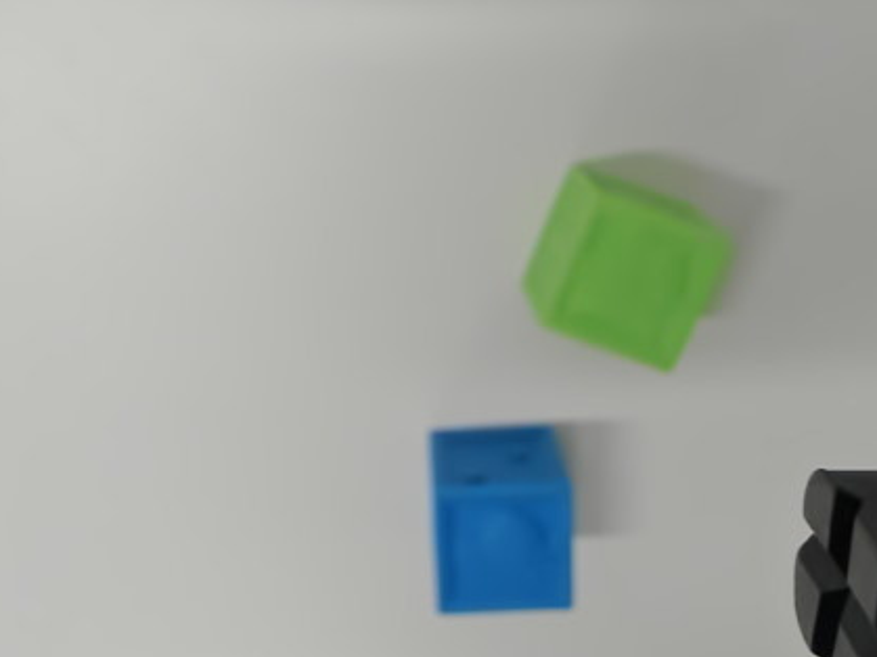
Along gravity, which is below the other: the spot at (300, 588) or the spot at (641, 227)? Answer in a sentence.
Of the spot at (300, 588) and the spot at (641, 227), the spot at (300, 588) is lower.

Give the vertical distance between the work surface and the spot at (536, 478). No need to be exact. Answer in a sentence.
Relative to the work surface, the height of the spot at (536, 478) is 4 cm.

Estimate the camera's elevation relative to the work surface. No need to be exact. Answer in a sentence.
The lens's height over the work surface is 43 cm.

